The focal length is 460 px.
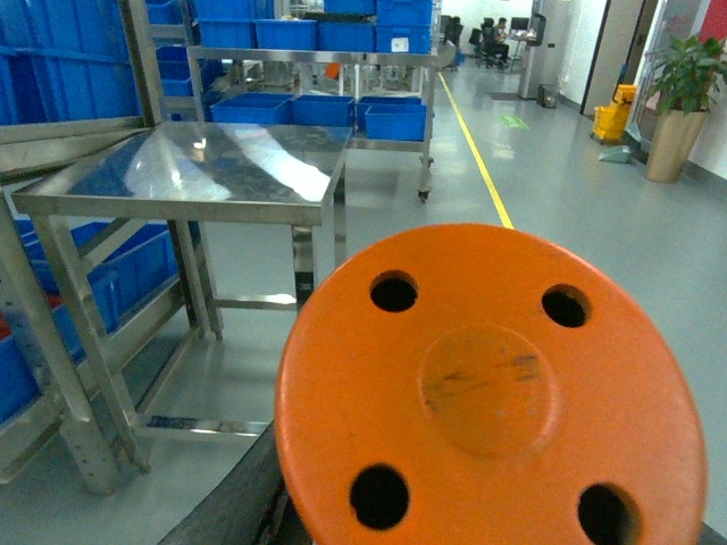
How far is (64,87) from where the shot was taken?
101.8cm

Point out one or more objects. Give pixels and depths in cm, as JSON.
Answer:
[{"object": "orange cap", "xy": [490, 385], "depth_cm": 7.3}]

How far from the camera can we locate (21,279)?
81.3 centimetres

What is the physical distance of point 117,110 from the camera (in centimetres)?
120.9

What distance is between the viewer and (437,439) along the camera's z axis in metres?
0.07

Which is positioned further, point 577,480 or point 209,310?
point 209,310

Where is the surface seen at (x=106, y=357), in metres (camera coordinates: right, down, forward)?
(-0.582, 0.162, 0.996)

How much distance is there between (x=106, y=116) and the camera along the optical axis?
1.17m

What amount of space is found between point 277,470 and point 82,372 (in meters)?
1.18

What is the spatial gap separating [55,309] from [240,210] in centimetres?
64.1

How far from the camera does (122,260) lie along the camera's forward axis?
1.32 m

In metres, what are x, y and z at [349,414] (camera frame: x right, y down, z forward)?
(-0.004, 0.021, 0.072)

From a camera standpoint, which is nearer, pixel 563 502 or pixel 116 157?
pixel 563 502

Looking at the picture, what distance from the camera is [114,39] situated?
1.17 m

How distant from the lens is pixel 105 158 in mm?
978

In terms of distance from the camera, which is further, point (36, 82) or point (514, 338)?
point (36, 82)

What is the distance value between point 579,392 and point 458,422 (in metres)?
0.02

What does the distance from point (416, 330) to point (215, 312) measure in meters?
1.64
